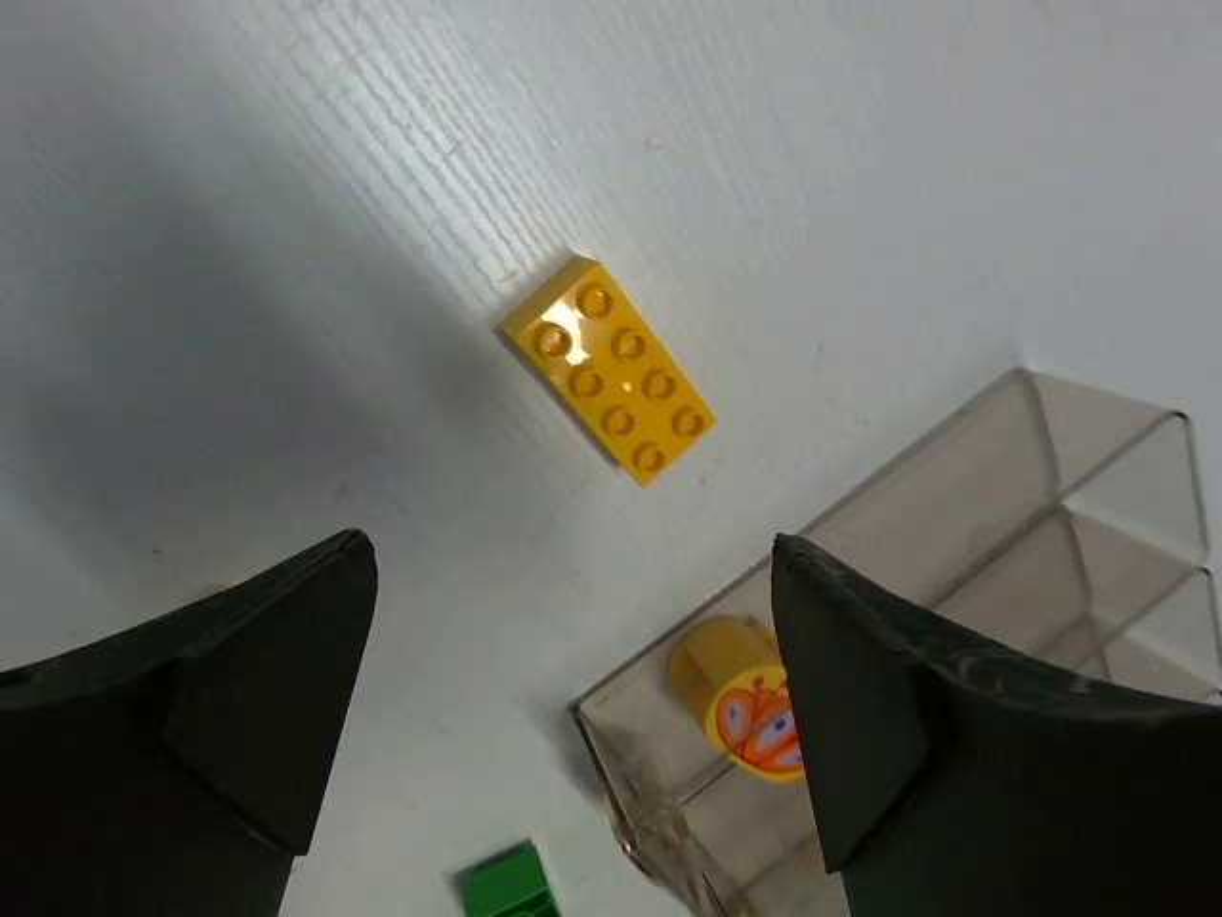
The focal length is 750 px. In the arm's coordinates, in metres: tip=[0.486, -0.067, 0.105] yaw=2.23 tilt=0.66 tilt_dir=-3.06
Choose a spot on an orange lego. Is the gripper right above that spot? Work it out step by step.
Orange lego: pixel (579, 329)
Spot straight below the gripper: (465, 429)
Offset right in the image ≈ 0.028 m
Offset up in the image ≈ 0.031 m
Image right, in the arm's axes = (cos(yaw), sin(yaw)) = (cos(2.23), sin(2.23)) = (-0.612, 0.790)
Image up, in the arm's axes = (-sin(yaw), cos(yaw)) = (-0.790, -0.612)
Move = offset right × image right + offset up × image up = 0.028 × (-0.612, 0.790) + 0.031 × (-0.790, -0.612) = (-0.042, 0.003) m
Target = tip + move = (0.486, -0.067) + (-0.042, 0.003) = (0.444, -0.064) m
Distance to move = √((-0.042)² + 0.003²) = 0.042 m
Lined up (within 0.02 m)? 0.042 ≥ 0.02, so no
